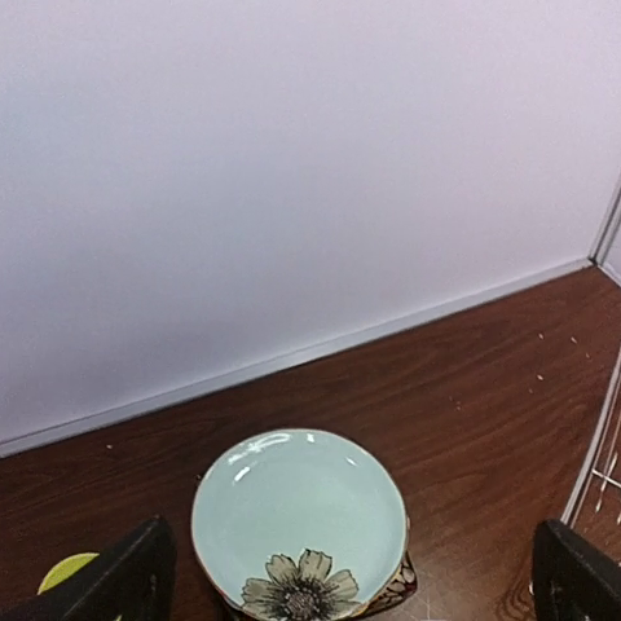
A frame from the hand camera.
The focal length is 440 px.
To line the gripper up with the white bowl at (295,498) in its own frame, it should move 5.4 cm to the left and 22.5 cm down.
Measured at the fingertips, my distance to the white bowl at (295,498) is 32.0 cm.
